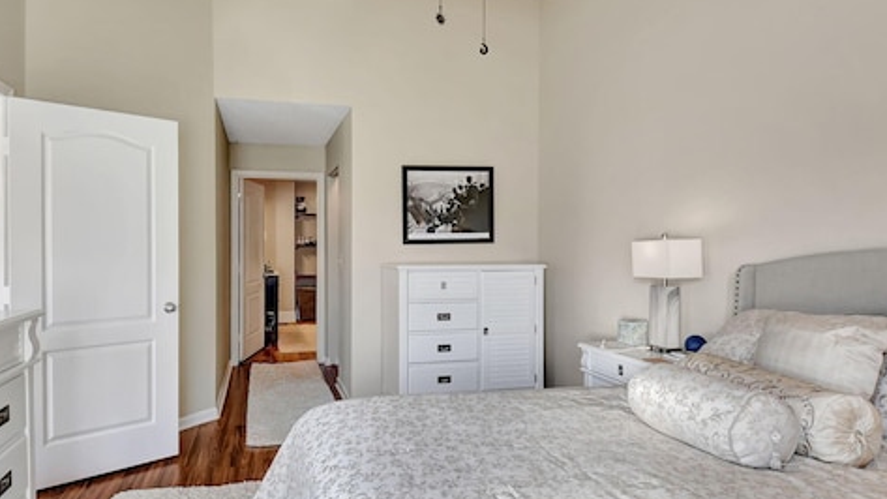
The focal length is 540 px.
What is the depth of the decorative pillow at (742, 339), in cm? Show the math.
Opposite edges: (698, 352), (776, 311)
True size ≈ 34.6 cm
Apparent size = √((776 − 698)² + (352 − 311)²) = 88 px
Depth = focal length × true size ÷ apparent size = 540 × 34.6 ÷ 88 = 212.3 cm
